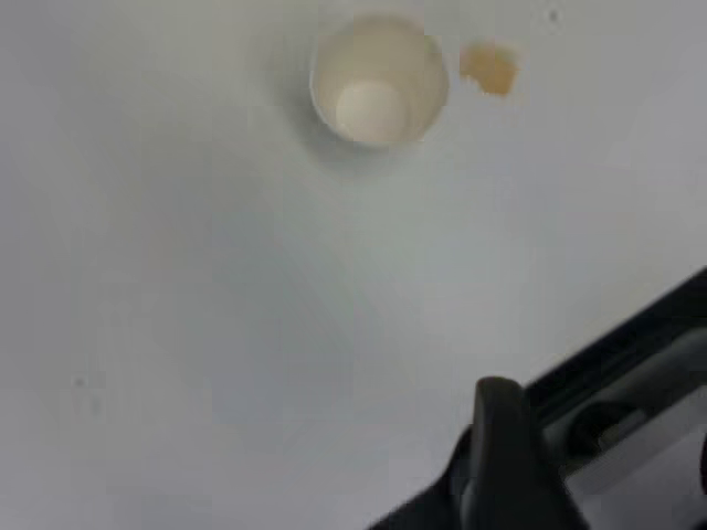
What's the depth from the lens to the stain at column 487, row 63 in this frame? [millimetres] Estimated at 565 mm.
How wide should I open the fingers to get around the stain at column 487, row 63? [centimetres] 4.9 cm, roughly.
